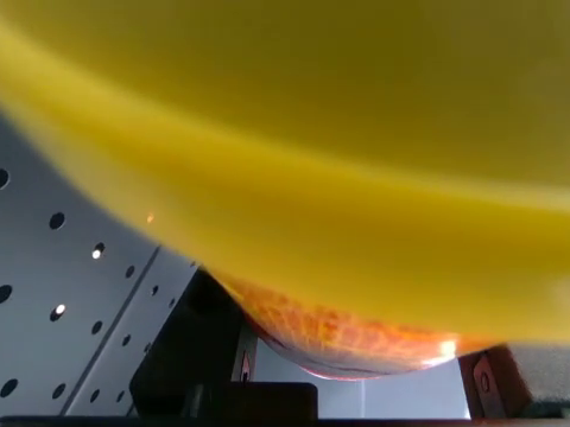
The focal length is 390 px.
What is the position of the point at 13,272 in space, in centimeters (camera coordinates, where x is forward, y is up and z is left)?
(11.6, -1.7, 7.7)

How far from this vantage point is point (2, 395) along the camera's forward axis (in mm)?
124

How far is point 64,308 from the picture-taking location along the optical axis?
0.450ft

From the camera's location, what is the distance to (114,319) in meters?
0.17

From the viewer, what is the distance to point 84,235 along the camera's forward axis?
137 millimetres

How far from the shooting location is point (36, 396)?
5.38 inches

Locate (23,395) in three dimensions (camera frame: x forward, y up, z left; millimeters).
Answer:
(132, -59, 85)

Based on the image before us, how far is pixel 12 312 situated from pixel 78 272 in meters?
0.02

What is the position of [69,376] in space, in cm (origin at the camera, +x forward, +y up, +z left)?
(14.9, -6.1, 8.0)

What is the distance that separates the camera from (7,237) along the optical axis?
0.371ft

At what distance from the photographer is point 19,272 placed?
0.386 feet

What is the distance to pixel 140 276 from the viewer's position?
0.17 m

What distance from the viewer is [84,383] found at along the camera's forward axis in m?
0.16
